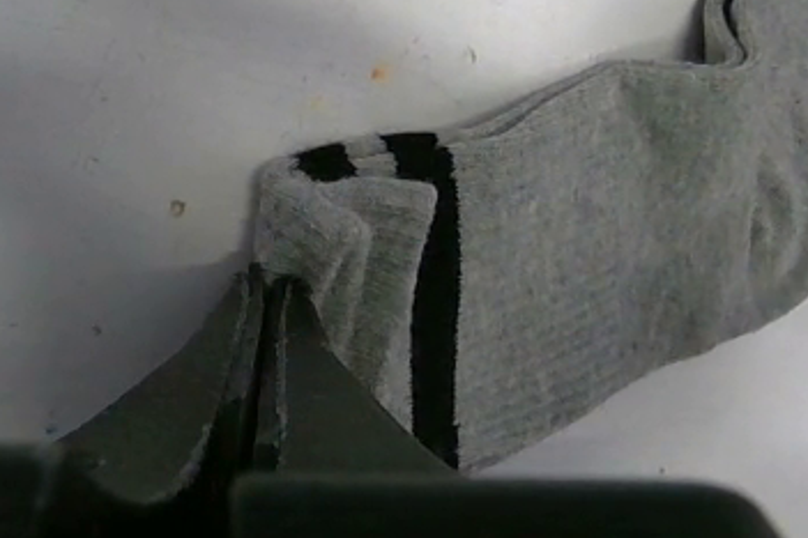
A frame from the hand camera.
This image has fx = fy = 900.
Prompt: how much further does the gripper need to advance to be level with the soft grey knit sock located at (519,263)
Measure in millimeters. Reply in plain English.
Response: The soft grey knit sock located at (519,263) lies ahead of the gripper tips, along the gripper axis, by 24 mm.

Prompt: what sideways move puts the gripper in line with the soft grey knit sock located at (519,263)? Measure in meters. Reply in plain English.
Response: In the left-right direction, the soft grey knit sock located at (519,263) is displaced from the claw by 0.05 m to the right.

